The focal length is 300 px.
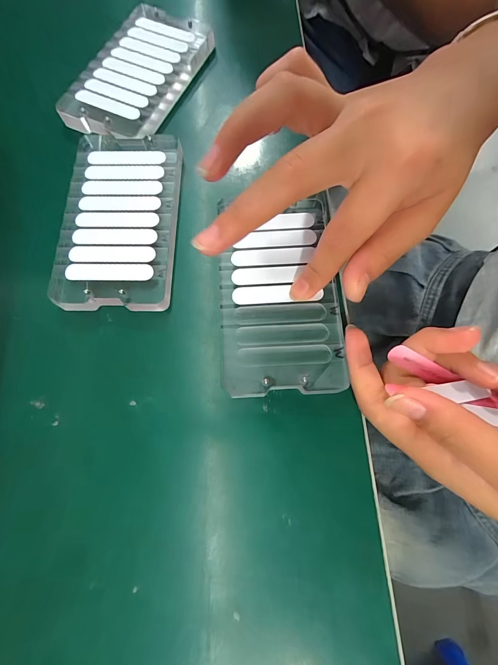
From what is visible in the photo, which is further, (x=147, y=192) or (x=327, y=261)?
(x=147, y=192)

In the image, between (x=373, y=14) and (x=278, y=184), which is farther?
(x=373, y=14)

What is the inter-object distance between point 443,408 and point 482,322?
0.226 metres

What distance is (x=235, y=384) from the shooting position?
16.0 centimetres

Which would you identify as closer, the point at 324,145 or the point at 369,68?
the point at 324,145

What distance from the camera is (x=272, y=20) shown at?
27.5 cm

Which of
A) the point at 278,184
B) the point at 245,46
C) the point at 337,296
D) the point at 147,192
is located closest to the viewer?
the point at 278,184

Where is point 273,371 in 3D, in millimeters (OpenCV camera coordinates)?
(13, 21, 162)

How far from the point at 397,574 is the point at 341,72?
0.668 m

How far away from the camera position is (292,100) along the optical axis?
0.119 meters

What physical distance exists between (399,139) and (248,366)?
0.120 metres

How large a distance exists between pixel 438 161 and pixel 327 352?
9.8cm

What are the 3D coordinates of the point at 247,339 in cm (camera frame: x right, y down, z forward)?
(-0.1, 0.4, 16.8)

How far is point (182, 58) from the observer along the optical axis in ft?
0.743

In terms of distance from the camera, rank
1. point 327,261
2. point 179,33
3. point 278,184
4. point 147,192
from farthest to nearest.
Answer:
point 179,33 → point 147,192 → point 327,261 → point 278,184

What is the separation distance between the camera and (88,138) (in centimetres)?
20.9

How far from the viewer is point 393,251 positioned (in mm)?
149

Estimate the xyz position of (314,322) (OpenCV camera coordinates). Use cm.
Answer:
(3.7, -0.6, 16.9)

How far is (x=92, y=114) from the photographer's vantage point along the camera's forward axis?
21.1 centimetres

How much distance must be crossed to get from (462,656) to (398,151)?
102.4 cm

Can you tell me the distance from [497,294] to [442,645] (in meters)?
0.855

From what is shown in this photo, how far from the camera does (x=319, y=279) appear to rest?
0.529ft

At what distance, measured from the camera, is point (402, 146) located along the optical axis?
12.0 centimetres
